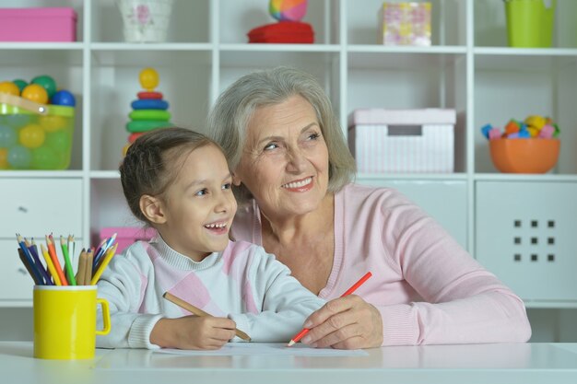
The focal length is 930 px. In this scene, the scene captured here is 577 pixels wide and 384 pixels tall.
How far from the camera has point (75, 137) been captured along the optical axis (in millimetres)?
3539

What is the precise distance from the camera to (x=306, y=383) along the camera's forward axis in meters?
1.00

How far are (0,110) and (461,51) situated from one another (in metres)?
1.60

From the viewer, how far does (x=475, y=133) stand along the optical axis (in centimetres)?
361

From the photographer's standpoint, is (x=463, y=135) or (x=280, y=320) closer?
(x=280, y=320)

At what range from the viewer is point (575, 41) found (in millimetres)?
3557

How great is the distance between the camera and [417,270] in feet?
6.01

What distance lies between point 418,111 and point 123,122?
44.2 inches

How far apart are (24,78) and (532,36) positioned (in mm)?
1881

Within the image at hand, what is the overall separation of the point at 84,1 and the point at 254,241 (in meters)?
1.56

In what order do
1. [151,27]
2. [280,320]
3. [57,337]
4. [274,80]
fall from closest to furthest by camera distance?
1. [57,337]
2. [280,320]
3. [274,80]
4. [151,27]

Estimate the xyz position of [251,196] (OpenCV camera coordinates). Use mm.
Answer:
(-83, 10, 2066)

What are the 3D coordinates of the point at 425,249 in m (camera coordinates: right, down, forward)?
(0.27, 0.11, 1.82)

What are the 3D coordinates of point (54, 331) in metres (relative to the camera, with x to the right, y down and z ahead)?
(-0.29, 0.17, 1.15)

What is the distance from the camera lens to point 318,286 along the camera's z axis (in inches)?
76.2

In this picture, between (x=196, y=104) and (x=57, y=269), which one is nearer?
(x=57, y=269)

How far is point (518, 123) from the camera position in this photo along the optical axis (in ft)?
10.8

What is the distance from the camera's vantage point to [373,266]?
1896mm

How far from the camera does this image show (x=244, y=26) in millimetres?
3537

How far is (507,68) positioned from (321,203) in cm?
176

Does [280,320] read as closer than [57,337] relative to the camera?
No

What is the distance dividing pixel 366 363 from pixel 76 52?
7.80ft

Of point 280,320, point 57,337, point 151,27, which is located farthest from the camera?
point 151,27
